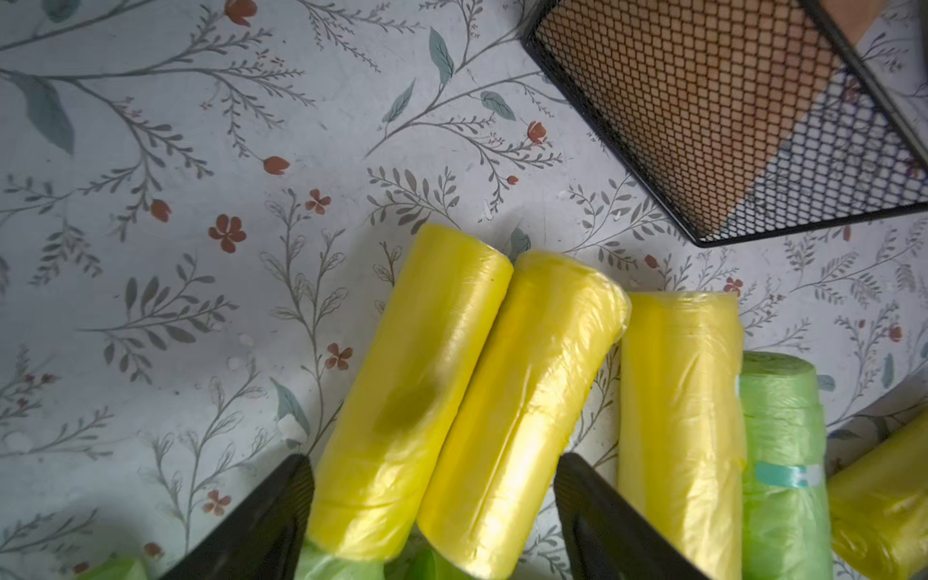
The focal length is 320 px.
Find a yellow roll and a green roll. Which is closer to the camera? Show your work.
Yellow roll: pixel (378, 460), depth ≈ 13.0 cm
Green roll: pixel (788, 528), depth ≈ 15.9 cm
Comparison: 13.0 < 15.9
Answer: yellow roll
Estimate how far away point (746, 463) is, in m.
0.152
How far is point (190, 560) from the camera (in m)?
0.062
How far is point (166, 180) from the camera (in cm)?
15.4
